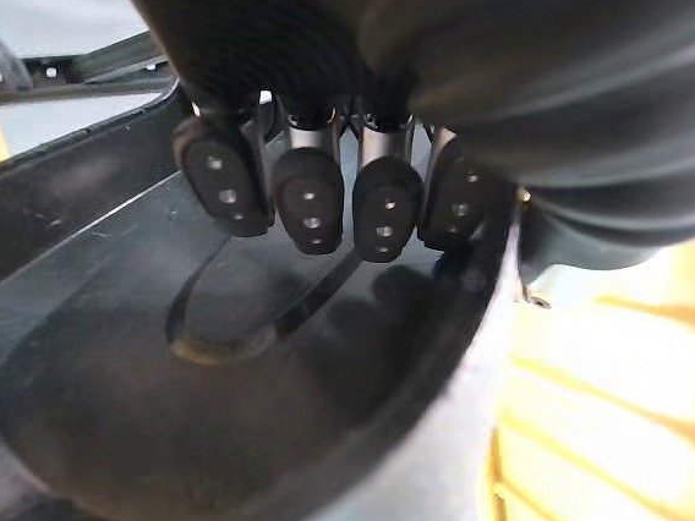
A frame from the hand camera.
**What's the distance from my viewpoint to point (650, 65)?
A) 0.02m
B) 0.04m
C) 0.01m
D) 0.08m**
B

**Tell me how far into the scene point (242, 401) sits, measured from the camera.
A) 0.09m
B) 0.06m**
A

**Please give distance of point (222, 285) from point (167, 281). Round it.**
0.02m

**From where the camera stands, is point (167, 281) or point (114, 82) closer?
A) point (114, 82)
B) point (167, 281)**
B

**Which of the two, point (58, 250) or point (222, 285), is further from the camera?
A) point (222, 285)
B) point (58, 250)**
B

